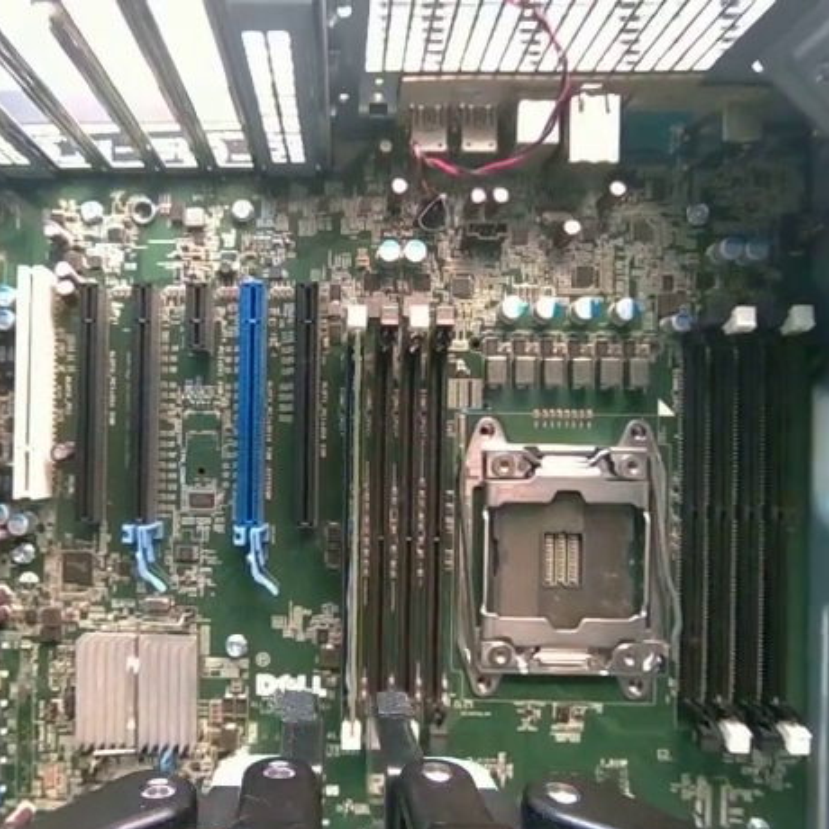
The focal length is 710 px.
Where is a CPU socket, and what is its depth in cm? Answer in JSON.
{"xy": [561, 559], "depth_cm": 26.4}
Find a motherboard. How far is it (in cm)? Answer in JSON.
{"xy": [390, 428], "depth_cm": 26.6}
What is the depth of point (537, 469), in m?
0.26
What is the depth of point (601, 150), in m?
0.24
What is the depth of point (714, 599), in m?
0.26
